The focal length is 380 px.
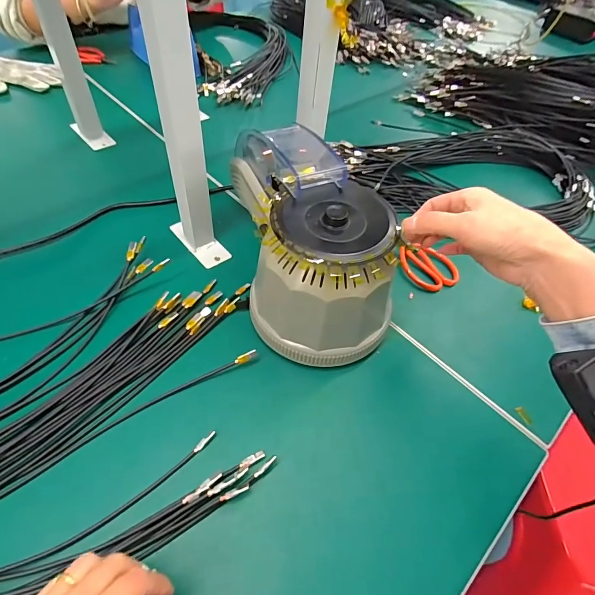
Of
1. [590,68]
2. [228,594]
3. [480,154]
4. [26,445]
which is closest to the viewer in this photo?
[228,594]

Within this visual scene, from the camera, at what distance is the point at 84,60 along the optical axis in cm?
83.3

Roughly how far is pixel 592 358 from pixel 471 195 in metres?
0.153

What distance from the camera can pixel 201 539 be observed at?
30.6cm

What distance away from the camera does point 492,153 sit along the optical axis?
733 mm

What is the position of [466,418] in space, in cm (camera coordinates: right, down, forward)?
(17.2, 12.3, 38.4)

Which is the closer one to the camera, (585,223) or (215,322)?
(215,322)

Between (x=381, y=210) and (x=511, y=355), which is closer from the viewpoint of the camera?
(x=381, y=210)

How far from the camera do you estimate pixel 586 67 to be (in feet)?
2.968

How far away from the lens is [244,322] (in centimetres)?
44.4

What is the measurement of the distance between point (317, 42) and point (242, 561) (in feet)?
1.708

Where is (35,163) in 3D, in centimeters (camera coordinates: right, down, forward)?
(-43.3, -22.1, 62.6)

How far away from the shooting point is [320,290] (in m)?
0.340

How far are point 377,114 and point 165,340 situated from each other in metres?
0.640

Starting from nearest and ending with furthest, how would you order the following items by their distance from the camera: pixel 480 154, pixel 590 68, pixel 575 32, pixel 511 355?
pixel 511 355, pixel 480 154, pixel 590 68, pixel 575 32

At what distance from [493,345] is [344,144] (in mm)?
422

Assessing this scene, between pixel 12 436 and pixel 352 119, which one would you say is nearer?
pixel 12 436

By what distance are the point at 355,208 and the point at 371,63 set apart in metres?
0.835

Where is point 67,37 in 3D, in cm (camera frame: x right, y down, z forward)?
(-33.6, -38.0, 55.3)

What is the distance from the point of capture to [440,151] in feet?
2.244

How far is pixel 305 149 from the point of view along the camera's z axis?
0.467m

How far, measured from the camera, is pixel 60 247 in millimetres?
520

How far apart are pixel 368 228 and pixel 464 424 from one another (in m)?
0.219
